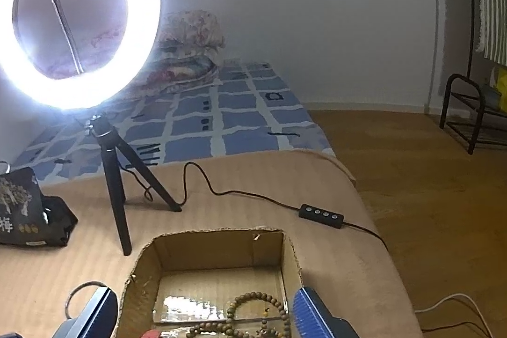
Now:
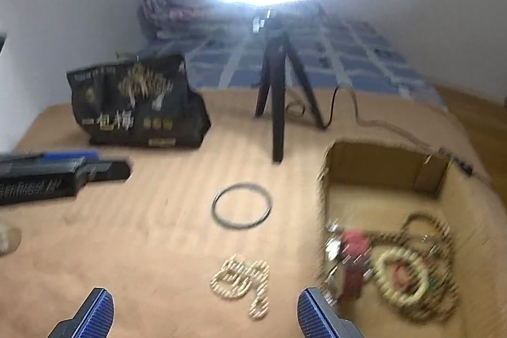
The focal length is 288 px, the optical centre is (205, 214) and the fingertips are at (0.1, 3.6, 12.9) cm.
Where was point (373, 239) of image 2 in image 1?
[194, 329]
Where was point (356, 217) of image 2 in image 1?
[186, 305]
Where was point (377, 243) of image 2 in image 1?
[199, 332]
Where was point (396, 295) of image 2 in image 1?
out of view
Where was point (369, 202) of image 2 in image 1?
[202, 287]
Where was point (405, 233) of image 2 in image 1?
[230, 318]
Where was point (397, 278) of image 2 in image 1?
out of view
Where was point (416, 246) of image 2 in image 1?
[242, 330]
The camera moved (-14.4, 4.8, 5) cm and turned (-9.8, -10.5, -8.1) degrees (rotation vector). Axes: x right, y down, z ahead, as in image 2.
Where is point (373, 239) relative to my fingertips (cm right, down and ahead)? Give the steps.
Match in image 1: (194, 329)
Lens distortion: too large to triangulate
Depth ≈ 26.5 cm
Right of the camera ≈ 17.7 cm
Down from the camera ≈ 2.7 cm
From the fingertips = (right, down, depth) − fingertips = (17.7, 2.7, 26.5) − (0.1, 3.6, 12.9) = (17.6, -0.9, 13.6) cm
Between the fingers? no
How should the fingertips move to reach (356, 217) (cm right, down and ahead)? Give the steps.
Match in image 1: (186, 305)
Lens distortion: too large to triangulate
Depth ≈ 28.9 cm
Right of the camera ≈ 16.8 cm
Down from the camera ≈ 0.4 cm
From the fingertips = (right, down, depth) − fingertips = (16.8, 0.4, 28.9) − (0.1, 3.6, 12.9) = (16.7, -3.2, 16.0) cm
Between the fingers? no
